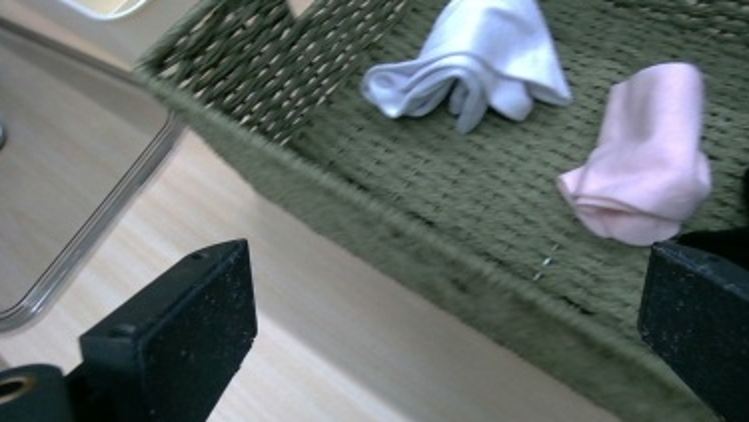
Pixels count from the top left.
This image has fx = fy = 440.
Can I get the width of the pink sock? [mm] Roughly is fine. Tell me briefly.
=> The pink sock: about 68 millimetres.
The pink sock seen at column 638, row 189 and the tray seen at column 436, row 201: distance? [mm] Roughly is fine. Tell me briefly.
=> Close to 113 millimetres.
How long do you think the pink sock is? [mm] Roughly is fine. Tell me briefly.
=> around 96 millimetres
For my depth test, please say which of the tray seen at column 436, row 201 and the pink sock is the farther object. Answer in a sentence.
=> The tray is further.
